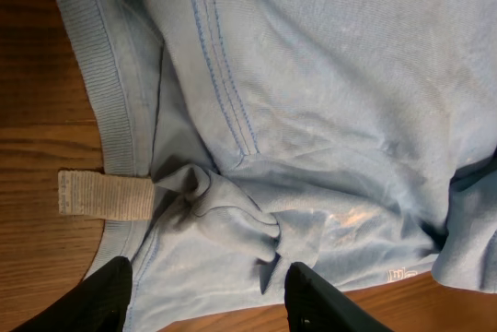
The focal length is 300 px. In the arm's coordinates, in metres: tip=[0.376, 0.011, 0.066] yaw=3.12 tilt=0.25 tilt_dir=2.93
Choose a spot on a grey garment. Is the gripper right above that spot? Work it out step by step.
Grey garment: pixel (318, 146)
Spot straight below the gripper: (178, 173)
Error right in the picture ≈ 0.086 m
Error up in the picture ≈ 0.001 m
Picture right, in the arm's axes = (cos(yaw), sin(yaw)) = (cos(3.12), sin(3.12)) = (-1.000, 0.022)
Picture up, in the arm's axes = (-sin(yaw), cos(yaw)) = (-0.022, -1.000)
Move = error right × picture right + error up × picture up = 0.086 × (-1.000, 0.022) + 0.001 × (-0.022, -1.000) = (-0.086, 0.001) m
Target = tip + move = (0.376, 0.011) + (-0.086, 0.001) = (0.290, 0.012) m
Distance to move = √((-0.086)² + 0.001²) = 0.086 m
Lined up (within 0.02 m)? 0.086 ≥ 0.02, so no
